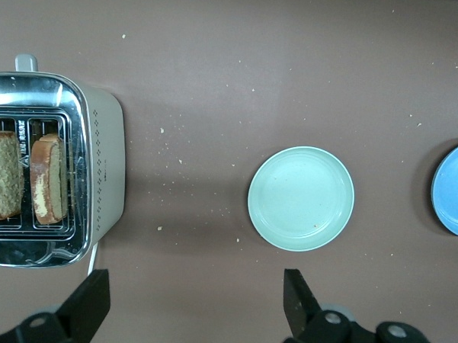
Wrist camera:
- Say the toaster is blown rightward. Does it drift toward the edge or the middle of the image?
= the middle
- With x increasing rightward, is the step dx from the image centre to the plate near [301, 193] positive?
= yes
